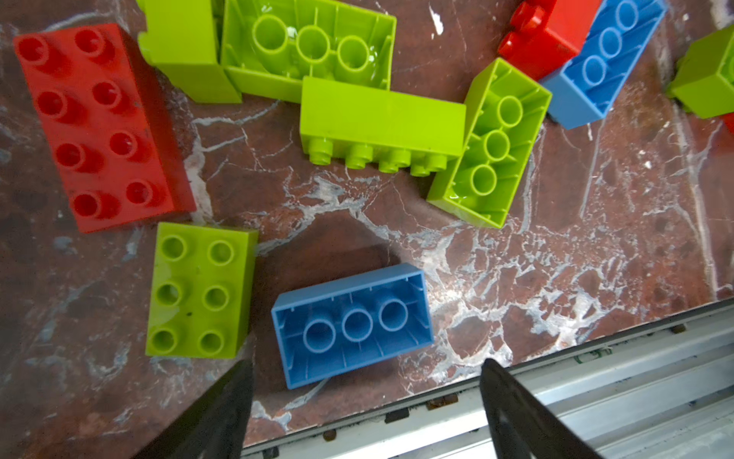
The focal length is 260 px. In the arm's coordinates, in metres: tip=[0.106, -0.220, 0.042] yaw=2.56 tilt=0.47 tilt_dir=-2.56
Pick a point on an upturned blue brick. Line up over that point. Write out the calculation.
Upturned blue brick: pixel (354, 323)
Going straight down, the gripper lands at: (355, 352)
Gap right in the picture ≈ 0.000 m
Gap up in the picture ≈ 0.009 m
Picture right, in the arm's axes = (cos(yaw), sin(yaw)) = (cos(2.56), sin(2.56)) = (-0.836, 0.549)
Picture up, in the arm's axes = (-sin(yaw), cos(yaw)) = (-0.549, -0.836)
Move = gap right × picture right + gap up × picture up = 0.000 × (-0.836, 0.549) + 0.009 × (-0.549, -0.836) = (-0.005, -0.008) m
Target = tip + move = (0.106, -0.220) + (-0.005, -0.008) = (0.101, -0.228) m
Distance to move = √((-0.005)² + (-0.008)²) = 0.009 m
Lined up already (within 0.02 m)? 0.009 < 0.02, so yes
